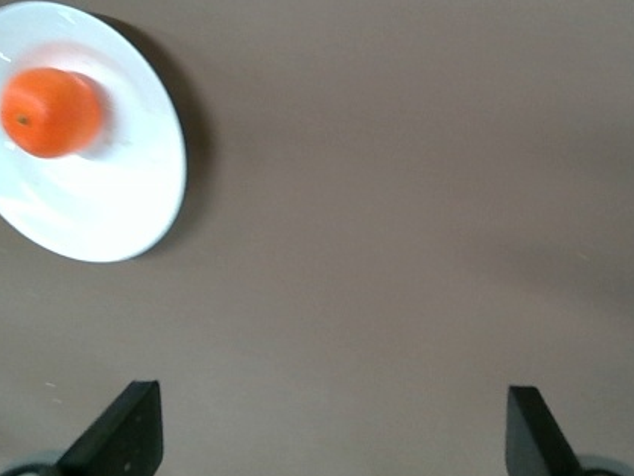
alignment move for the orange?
10 in to the left, 3 in up
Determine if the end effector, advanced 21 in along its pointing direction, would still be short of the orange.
no
